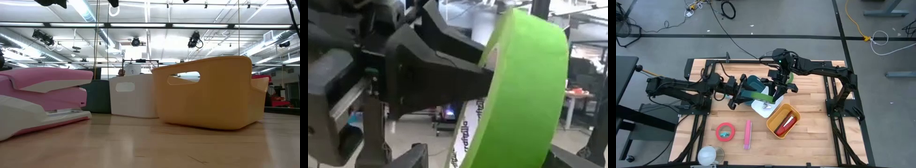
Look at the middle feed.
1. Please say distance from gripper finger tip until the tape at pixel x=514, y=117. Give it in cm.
Roughly 2.6 cm.
